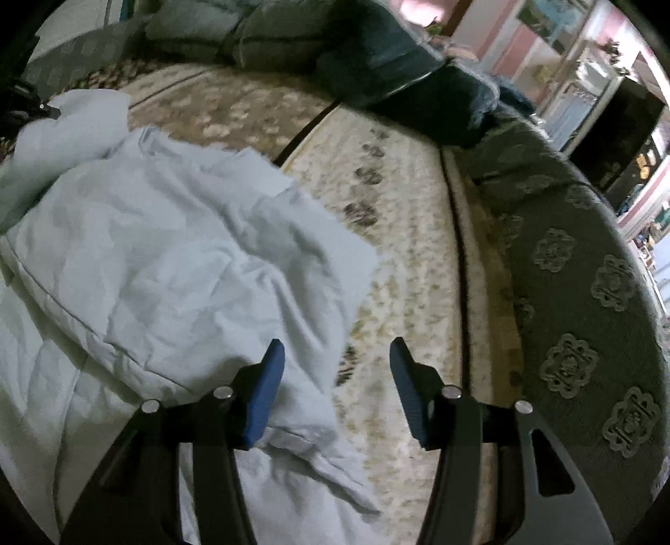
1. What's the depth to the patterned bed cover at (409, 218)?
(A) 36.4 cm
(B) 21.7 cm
A
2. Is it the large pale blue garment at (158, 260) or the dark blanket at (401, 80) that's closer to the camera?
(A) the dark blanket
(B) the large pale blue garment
B
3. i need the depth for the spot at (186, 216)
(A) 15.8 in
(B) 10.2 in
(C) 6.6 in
C
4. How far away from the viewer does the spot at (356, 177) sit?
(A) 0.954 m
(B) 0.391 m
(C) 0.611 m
B
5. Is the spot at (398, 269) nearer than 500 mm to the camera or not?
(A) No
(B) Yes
B
